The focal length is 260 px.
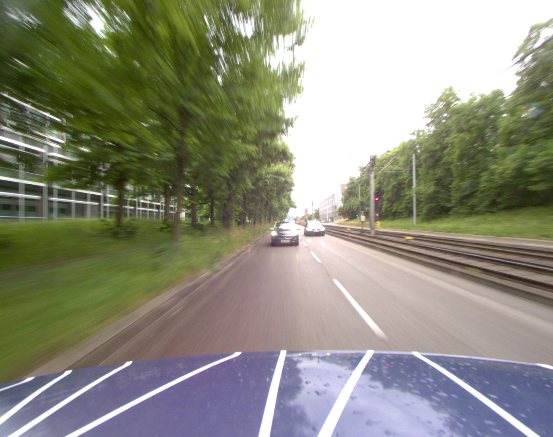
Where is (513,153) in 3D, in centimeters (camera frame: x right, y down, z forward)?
(2221, -606, 2344)

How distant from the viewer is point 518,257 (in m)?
9.43

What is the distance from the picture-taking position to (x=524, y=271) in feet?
23.3

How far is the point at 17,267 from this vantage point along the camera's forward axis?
25.8 feet

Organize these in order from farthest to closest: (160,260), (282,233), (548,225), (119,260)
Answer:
(548,225) > (282,233) > (160,260) > (119,260)

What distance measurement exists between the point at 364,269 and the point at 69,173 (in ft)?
52.0

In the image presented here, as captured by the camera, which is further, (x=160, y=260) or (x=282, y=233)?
(x=282, y=233)

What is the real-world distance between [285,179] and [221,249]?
11409 millimetres

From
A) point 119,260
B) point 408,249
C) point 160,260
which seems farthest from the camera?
point 408,249

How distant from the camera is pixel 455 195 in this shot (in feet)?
104

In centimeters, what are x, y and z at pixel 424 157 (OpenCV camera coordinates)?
(2150, -887, 3676)

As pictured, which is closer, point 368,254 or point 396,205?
point 368,254

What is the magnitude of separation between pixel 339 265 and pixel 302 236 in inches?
581

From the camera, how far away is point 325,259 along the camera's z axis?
1042cm

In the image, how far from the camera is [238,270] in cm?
876

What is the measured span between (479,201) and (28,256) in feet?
121

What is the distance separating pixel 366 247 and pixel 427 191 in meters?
27.7

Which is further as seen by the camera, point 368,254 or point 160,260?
point 368,254

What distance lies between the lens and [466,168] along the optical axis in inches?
1171

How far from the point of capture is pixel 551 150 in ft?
62.6

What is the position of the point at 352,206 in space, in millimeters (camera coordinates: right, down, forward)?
(21691, -3294, 72224)

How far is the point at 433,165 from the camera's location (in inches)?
1461

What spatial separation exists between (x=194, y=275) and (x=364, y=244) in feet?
33.2
